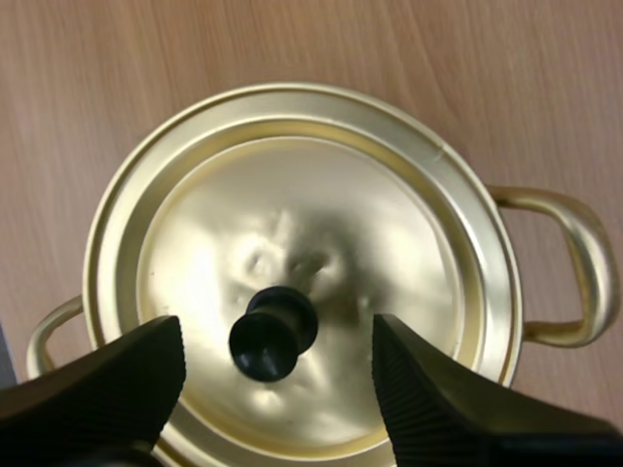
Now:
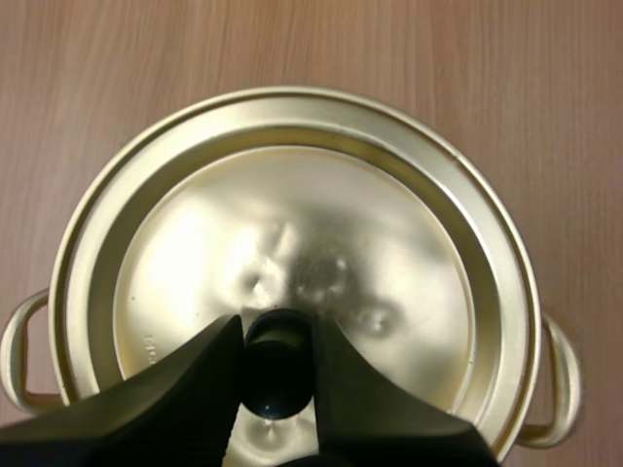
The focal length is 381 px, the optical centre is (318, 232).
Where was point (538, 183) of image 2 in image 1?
[553, 32]
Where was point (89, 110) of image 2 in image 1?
[48, 115]
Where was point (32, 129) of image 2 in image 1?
[6, 153]
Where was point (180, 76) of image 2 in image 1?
[119, 45]
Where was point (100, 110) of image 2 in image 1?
[58, 111]
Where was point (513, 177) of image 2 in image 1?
[519, 36]
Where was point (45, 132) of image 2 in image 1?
[18, 152]
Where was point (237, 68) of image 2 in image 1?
[173, 14]
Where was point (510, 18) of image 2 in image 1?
out of view
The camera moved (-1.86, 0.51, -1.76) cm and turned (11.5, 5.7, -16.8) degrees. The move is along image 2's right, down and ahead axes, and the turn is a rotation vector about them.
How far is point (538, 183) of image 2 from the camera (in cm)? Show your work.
Same point in image 1: (553, 32)
Lens distortion: small
Corrected for the turn = (553, 32) rotated by (-11.5, -5.7, 16.8) degrees = (523, 189)
Disparity in x = 523 - 538 = -15 px
Pixels from centre = 523 - 318 = 205 px
Depth = (focal length × move right - pixels from centre × move ahead) / disparity = (381 × (-1.86) - 205 × (-1.76)) / (-15) = (-708.66 - (-360.8)) / (-15) = -347.86 / (-15) = 23.2 cm
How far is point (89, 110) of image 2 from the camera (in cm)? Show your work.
Same point in image 1: (48, 115)
Lens distortion: small
Corrected for the turn = (48, 115) rotated by (-11.5, -5.7, 16.8) degrees = (43, 110)
Disparity in x = 43 - 89 = -46 px
Pixels from centre = 43 - 318 = -275 px
Depth = (focal length × move right - pixels from centre × move ahead) / disparity = (381 × (-1.86) - (-275) × (-1.76)) / (-46) = (-708.66 - 484) / (-46) = -1192.66 / (-46) = 25.9 cm
